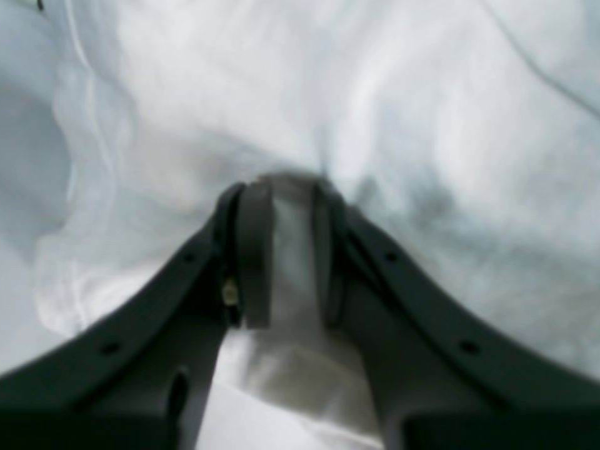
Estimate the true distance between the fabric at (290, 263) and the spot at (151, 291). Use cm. About 4.9 cm.
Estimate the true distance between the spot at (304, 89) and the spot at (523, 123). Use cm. About 6.4 cm.
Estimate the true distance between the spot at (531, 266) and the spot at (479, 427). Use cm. About 7.5 cm.
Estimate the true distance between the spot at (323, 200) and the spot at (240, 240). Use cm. About 2.7 cm.
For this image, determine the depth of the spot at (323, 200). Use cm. I'd estimate 10.0 cm.
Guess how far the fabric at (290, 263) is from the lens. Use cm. The fabric at (290, 263) sits about 11.1 cm away.
